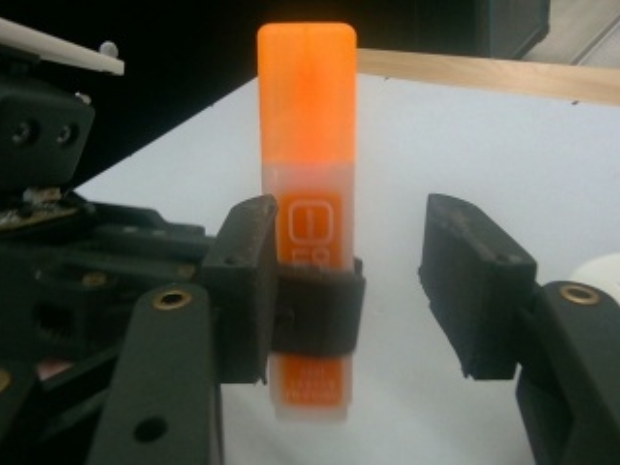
[request] At what distance from the camera does the surface at (x=194, y=293) appear?
Options: 4 cm | 7 cm
[reply] 7 cm
[request] Please report the distance between the lens and the surface at (x=241, y=402).
Options: 13 cm | 7 cm | 23 cm | 40 cm
[reply] 23 cm
[request] From the camera's point of view, is the surface at (x=305, y=202) or the surface at (x=68, y=148) farther away?
Options: the surface at (x=68, y=148) | the surface at (x=305, y=202)
[reply] the surface at (x=68, y=148)
[request] How far from the surface at (x=157, y=175) is the surface at (x=18, y=295)?
Options: 23 cm | 38 cm | 62 cm
[reply] 38 cm
[request] how far away is the surface at (x=157, y=175) from the camera in this shot
Options: 31 cm | 21 cm | 67 cm | 45 cm
[reply] 45 cm
[request] From where this photo was taken, how far away is the surface at (x=18, y=295)?
Options: 10 cm | 16 cm
[reply] 10 cm
[request] Let me know the depth of the surface at (x=316, y=148).
Options: 11 cm | 20 cm | 6 cm
[reply] 11 cm
